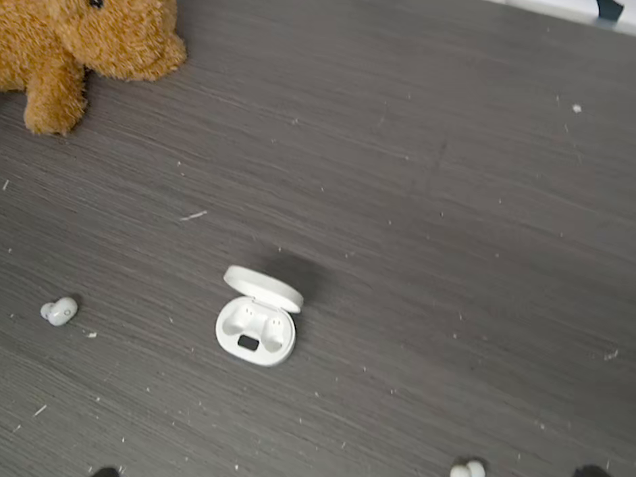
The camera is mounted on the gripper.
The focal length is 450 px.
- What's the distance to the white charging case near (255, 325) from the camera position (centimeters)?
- 33.3cm, roughly.
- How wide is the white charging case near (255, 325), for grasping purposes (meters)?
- Best guess: 0.056m.
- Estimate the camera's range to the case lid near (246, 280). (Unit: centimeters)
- Somewhere near 31.0cm.
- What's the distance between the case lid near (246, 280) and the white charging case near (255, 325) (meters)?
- approx 0.040m
